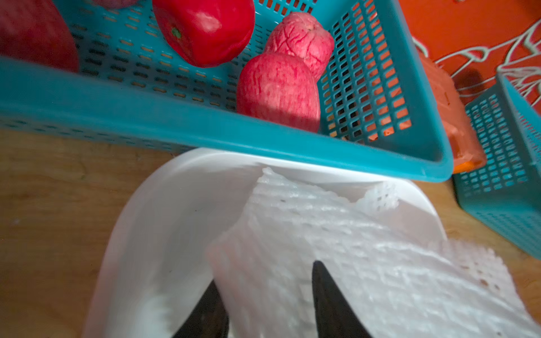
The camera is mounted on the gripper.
(1) By how much, and which way, is the teal basket seen at column 498, row 191 off to the side of the gripper?
[a] 33.8 cm right
[b] 33.8 cm left
Solution: a
(2) By how much, and which way, is the round red apple seen at column 277, row 88 off to the side of the gripper? Give it in centimeters.
Solution: 0.2 cm right
(3) Is the round red apple seen at column 277, row 88 higher or lower than the gripper's aim point in the wrist camera, and by what distance?
[a] 7.2 cm down
[b] 7.2 cm up
Solution: b
